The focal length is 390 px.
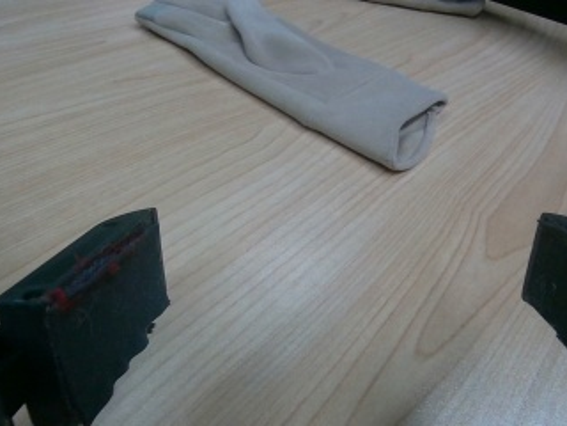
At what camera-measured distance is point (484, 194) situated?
0.186 meters

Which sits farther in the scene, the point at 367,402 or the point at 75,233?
the point at 75,233

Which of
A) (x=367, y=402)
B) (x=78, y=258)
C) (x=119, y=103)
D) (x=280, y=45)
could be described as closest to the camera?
(x=78, y=258)

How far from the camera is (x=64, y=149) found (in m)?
0.193

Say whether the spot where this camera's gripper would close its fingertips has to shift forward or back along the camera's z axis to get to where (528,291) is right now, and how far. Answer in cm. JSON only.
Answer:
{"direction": "back", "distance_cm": 2.5}

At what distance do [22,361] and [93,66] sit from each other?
24.2cm

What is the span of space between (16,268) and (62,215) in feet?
0.090

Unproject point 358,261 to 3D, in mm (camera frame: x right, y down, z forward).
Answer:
(30, 20, 153)

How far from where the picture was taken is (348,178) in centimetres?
18.9

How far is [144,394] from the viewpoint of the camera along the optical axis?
11.5 cm

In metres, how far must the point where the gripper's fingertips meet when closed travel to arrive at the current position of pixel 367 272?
0.043

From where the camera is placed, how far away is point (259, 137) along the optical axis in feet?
0.687

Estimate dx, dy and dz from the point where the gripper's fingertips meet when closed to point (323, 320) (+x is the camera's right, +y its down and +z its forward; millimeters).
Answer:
(-3, 30, 21)

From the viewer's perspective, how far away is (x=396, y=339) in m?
0.130

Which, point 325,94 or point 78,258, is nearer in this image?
point 78,258

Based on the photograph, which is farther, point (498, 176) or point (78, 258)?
point (498, 176)

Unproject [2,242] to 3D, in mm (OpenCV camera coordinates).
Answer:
(-106, 11, 152)

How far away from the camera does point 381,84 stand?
0.259 metres

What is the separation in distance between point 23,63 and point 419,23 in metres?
0.318

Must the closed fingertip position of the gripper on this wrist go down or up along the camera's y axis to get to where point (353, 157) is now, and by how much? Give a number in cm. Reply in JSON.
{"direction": "up", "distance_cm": 3.7}

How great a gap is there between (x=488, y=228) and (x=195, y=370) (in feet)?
0.448

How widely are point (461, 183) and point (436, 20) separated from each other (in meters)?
0.247

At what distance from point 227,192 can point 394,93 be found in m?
0.142

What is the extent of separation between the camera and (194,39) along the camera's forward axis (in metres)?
0.273

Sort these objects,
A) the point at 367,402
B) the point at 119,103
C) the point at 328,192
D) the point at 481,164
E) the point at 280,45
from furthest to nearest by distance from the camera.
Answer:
1. the point at 280,45
2. the point at 119,103
3. the point at 481,164
4. the point at 328,192
5. the point at 367,402

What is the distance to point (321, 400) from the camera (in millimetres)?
115

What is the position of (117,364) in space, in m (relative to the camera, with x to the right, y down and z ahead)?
(-0.030, 0.028, 0.072)
